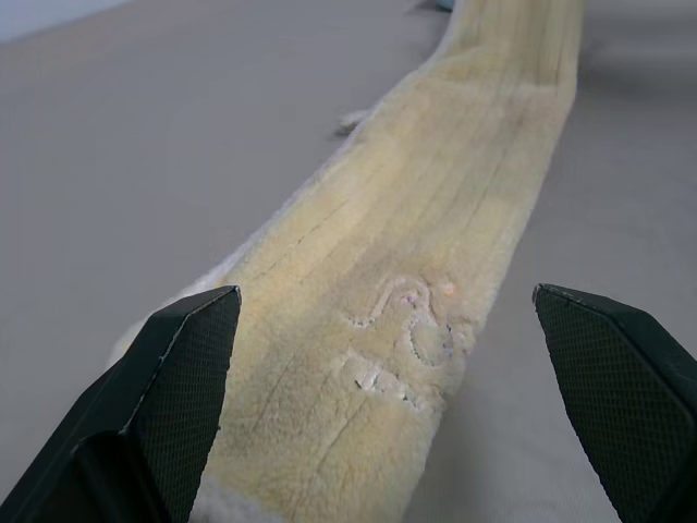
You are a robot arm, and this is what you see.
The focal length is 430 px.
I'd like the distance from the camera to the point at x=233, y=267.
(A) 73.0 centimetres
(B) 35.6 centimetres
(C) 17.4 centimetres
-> C
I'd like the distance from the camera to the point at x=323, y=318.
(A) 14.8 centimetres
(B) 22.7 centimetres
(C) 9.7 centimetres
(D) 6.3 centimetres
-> A
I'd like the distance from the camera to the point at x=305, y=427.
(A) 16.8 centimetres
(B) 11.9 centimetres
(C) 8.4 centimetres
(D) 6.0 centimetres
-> B
